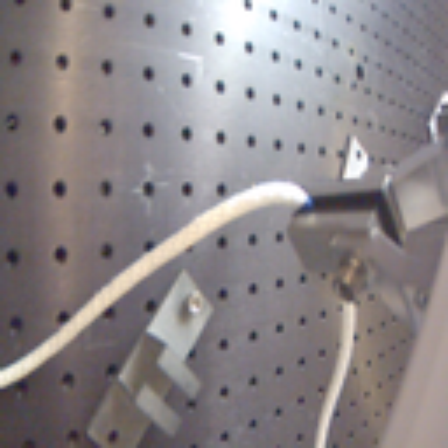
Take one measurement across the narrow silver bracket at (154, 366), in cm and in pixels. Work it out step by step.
Actual size ≈ 3.9 cm
Edges: (130, 352), (196, 391)
Apparent size = √((196 - 130)² + (391 - 352)²) = 77 px
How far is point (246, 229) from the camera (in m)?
0.238
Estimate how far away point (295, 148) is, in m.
0.264
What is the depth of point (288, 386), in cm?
26.3
